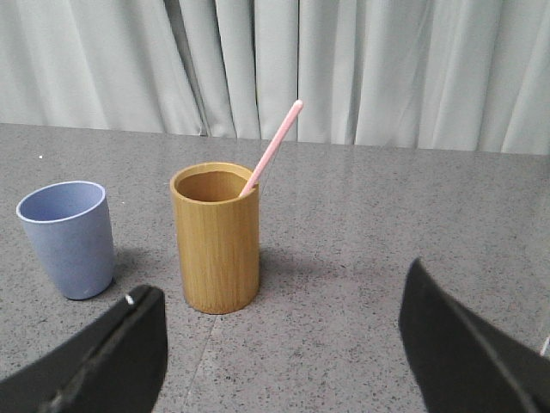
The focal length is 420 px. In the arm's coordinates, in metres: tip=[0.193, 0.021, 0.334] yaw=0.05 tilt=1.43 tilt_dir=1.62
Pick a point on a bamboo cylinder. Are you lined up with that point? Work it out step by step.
Bamboo cylinder: at (216, 221)
Spot straight below the gripper: below the picture
Offset right in the picture ≈ -0.057 m
Offset up in the picture ≈ 0.224 m
Picture right, in the arm's axes = (cos(yaw), sin(yaw)) = (cos(0.05), sin(0.05)) = (0.999, 0.050)
Picture up, in the arm's axes = (-sin(yaw), cos(yaw)) = (-0.050, 0.999)
Move = offset right × picture right + offset up × picture up = -0.057 × (0.999, 0.050) + 0.224 × (-0.050, 0.999) = (-0.068, 0.221) m
Target = tip + move = (0.193, 0.021) + (-0.068, 0.221) = (0.125, 0.242) m
Distance to move = √((-0.068)² + 0.221²) = 0.231 m
Lined up (within 0.02 m)? 0.231 ≥ 0.02, so no
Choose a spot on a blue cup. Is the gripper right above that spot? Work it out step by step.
Blue cup: at (60, 206)
Spot straight below the gripper: below the picture
Offset right in the picture ≈ -0.228 m
Offset up in the picture ≈ 0.294 m
Picture right, in the arm's axes = (cos(yaw), sin(yaw)) = (cos(0.05), sin(0.05)) = (0.999, 0.050)
Picture up, in the arm's axes = (-sin(yaw), cos(yaw)) = (-0.050, 0.999)
Move = offset right × picture right + offset up × picture up = -0.228 × (0.999, 0.050) + 0.294 × (-0.050, 0.999) = (-0.242, 0.282) m
Target = tip + move = (0.193, 0.021) + (-0.242, 0.282) = (-0.049, 0.303) m
Distance to move = √((-0.242)² + 0.282²) = 0.372 m
Lined up (within 0.02 m)? 0.372 ≥ 0.02, so no
